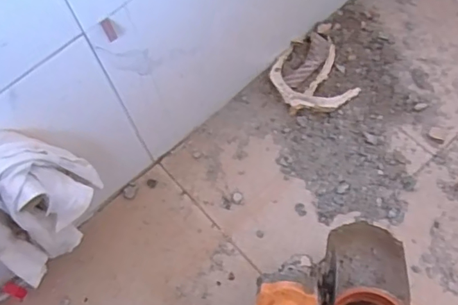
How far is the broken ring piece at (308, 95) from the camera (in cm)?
76.7
